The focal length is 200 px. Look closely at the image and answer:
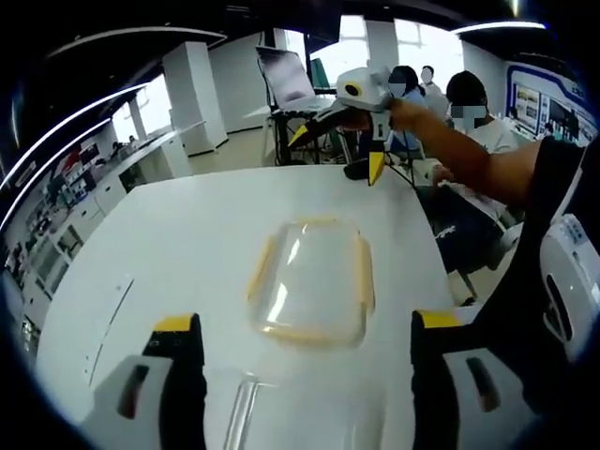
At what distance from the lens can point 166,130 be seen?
12.235 ft

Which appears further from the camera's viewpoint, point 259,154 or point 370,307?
point 259,154

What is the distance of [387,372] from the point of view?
0.153 metres

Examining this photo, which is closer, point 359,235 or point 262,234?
point 359,235

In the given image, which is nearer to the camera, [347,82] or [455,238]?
[347,82]

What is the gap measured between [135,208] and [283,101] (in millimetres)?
654

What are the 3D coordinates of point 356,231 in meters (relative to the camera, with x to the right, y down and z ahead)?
(0.086, 0.012, 0.322)

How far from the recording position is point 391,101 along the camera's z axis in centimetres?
26.5

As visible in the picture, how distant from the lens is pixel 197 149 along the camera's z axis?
11.179 feet

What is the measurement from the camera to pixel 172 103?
278.9 centimetres

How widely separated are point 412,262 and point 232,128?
4.993 meters

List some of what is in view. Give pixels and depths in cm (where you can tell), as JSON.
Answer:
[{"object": "white table", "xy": [187, 234], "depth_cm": 37.3}, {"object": "clear box", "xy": [300, 422]}, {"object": "stand", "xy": [286, 80], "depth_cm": 54.5}, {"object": "thin flat strip", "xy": [112, 309]}]

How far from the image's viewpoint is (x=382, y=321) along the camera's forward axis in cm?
20.3

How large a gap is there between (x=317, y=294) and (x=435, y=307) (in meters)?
0.160

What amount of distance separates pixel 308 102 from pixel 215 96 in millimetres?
3923

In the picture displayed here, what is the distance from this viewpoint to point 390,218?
1.102ft

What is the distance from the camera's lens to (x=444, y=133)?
26.0 cm

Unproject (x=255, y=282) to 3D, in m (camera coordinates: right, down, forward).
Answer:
(-0.067, 0.079, 0.252)
